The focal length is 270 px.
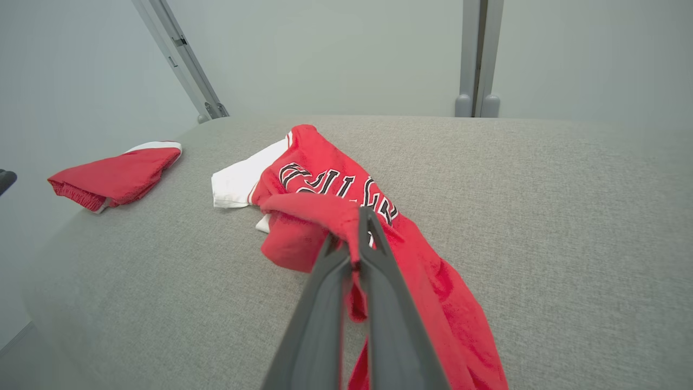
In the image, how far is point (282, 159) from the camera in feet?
1.123

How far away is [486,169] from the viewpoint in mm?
304

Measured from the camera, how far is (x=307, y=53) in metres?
0.830

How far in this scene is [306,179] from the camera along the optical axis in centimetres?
29.4

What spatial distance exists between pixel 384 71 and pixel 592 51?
18.44 inches

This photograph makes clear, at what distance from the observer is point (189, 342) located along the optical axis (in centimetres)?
24.6

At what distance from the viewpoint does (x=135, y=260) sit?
33.7cm

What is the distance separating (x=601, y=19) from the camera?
495 mm

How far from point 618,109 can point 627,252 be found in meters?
0.592

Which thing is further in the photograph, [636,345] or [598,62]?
[598,62]

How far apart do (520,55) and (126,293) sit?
2.755 feet

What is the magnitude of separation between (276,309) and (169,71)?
1.031 meters

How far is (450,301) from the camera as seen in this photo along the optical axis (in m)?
0.194

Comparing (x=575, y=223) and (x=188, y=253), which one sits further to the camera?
(x=188, y=253)

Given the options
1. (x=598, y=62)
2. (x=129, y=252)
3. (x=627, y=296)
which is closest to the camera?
(x=627, y=296)

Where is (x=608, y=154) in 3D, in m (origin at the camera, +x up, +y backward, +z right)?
(0.045, -0.287, 0.291)

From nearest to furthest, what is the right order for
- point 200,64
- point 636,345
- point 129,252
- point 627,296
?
point 636,345, point 627,296, point 129,252, point 200,64

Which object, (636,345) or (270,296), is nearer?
(636,345)

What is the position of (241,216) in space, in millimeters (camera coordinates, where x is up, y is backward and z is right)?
(-27, -336, -132)

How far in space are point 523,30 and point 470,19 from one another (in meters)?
0.116

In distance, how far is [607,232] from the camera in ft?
0.719

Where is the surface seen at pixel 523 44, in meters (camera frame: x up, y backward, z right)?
(0.334, -0.582, 0.395)

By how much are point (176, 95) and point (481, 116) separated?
102.1 cm
